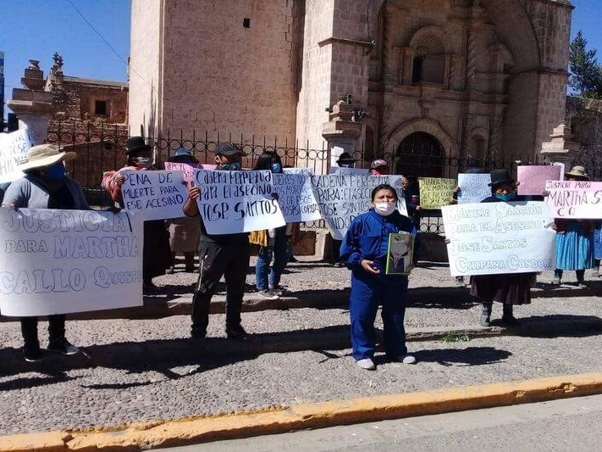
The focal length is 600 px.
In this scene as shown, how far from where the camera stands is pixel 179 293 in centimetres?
787

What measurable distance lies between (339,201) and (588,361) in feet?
11.2

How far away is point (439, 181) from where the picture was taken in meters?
11.3

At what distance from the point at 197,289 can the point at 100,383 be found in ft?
3.96

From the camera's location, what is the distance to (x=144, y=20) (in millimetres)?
23325

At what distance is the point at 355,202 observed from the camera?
311 inches

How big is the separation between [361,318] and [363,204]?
104 inches

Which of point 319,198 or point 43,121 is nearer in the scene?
point 319,198

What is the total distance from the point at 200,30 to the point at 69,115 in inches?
519

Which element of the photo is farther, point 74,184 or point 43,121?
point 43,121

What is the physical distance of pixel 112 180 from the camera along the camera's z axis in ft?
22.4

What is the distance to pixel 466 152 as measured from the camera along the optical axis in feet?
82.7

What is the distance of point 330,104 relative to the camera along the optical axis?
63.6ft

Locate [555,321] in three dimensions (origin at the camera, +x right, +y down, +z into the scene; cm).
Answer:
(318, 119, 746)

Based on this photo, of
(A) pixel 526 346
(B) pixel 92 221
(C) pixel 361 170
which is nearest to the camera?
(B) pixel 92 221

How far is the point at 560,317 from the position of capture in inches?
308

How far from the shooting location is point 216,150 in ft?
20.8

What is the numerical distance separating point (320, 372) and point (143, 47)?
20.9m

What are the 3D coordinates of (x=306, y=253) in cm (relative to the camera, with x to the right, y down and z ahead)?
(13, 59, 1277)

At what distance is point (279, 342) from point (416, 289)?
324cm

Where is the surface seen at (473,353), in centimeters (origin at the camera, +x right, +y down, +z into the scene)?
(182, 134, 632)

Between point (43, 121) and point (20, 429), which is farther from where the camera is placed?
point (43, 121)

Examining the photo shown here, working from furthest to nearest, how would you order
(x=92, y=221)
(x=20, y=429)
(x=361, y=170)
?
(x=361, y=170)
(x=92, y=221)
(x=20, y=429)
